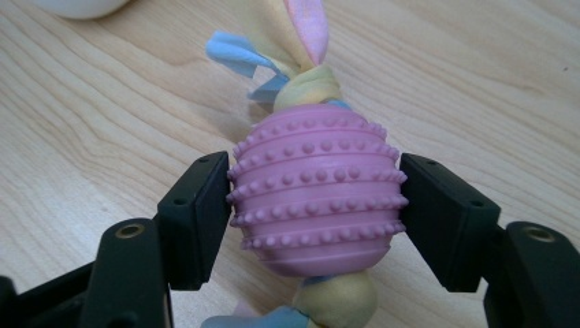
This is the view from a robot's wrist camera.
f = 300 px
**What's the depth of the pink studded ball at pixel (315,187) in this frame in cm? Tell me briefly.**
Approximately 7.5 cm.

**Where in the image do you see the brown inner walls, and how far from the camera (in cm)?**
I can't see the brown inner walls here.

